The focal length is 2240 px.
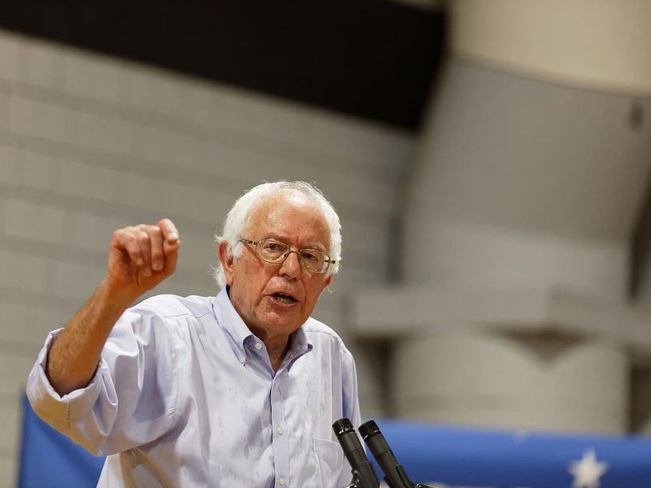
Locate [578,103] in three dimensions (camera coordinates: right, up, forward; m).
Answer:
(1.51, 0.83, 13.34)

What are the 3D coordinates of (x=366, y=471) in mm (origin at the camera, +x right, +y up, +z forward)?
(77, -427, 4215)

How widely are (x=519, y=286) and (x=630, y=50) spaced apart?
1.56 m

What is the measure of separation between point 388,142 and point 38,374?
435 inches

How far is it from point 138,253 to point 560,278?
393 inches

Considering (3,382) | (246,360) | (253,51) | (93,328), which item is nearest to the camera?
(93,328)

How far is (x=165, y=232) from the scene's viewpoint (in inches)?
154

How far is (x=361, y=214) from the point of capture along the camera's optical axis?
14.7 meters

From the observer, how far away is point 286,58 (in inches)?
552

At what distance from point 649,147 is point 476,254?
128cm

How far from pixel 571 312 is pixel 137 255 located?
974cm

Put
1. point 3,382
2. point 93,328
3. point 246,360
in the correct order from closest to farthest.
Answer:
point 93,328 → point 246,360 → point 3,382

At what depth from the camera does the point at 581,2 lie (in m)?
13.3

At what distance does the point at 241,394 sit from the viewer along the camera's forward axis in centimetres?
485

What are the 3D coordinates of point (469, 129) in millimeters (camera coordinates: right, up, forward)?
(894, 707, 13880)

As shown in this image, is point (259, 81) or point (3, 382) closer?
point (3, 382)

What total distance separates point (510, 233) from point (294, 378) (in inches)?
342

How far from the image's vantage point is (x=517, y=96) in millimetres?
13452

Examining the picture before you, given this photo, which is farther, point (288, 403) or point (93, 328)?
point (288, 403)

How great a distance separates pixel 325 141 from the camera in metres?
14.5

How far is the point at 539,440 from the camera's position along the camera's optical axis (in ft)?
28.9

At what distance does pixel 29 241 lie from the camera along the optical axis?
12007 millimetres

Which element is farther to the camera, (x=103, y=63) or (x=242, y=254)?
(x=103, y=63)
